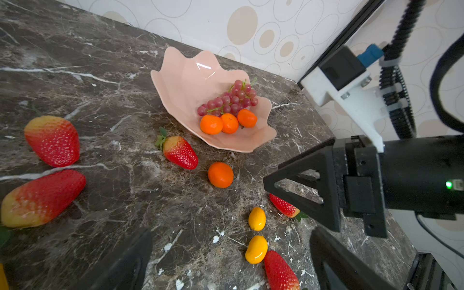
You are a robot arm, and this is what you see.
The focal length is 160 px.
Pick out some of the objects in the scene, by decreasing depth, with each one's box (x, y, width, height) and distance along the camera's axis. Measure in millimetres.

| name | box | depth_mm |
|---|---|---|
| red grape bunch | [197, 78, 61, 39] | 360 |
| pink bowl | [151, 47, 125, 105] | 340 |
| orange fruit | [237, 109, 20, 19] | 334 |
| orange fruit | [220, 113, 19, 21] | 327 |
| orange fruit | [200, 115, 24, 20] | 297 |
| small yellow fruit | [248, 207, 18, 24] | 253 |
| orange fruit | [208, 162, 26, 26] | 252 |
| red strawberry | [155, 127, 43, 43] | 242 |
| small yellow fruit | [245, 236, 23, 28] | 230 |
| red strawberry | [264, 251, 36, 39] | 217 |
| red strawberry | [24, 116, 56, 51] | 179 |

